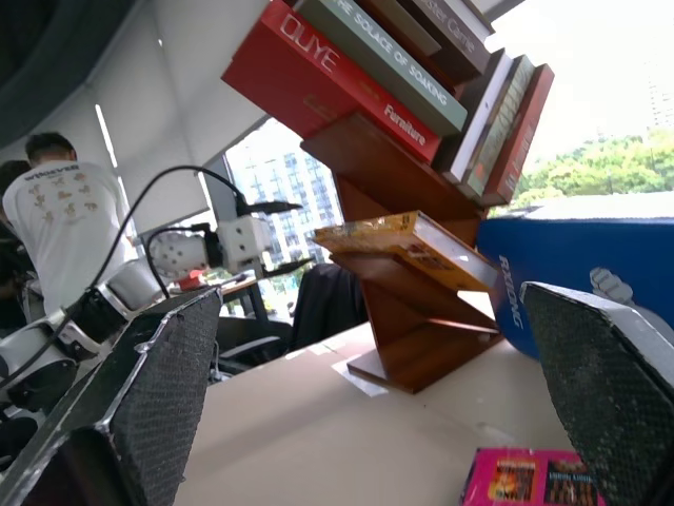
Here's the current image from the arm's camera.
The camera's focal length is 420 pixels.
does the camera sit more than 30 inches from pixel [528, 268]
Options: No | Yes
No
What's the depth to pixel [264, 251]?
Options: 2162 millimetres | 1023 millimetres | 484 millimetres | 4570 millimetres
484 millimetres
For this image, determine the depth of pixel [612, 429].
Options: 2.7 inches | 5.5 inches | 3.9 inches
2.7 inches
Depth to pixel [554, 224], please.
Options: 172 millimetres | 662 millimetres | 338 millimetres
338 millimetres
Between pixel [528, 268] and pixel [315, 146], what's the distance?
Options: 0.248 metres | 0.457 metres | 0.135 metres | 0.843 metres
0.248 metres
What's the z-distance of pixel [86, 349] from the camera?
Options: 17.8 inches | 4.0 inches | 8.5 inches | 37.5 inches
17.8 inches
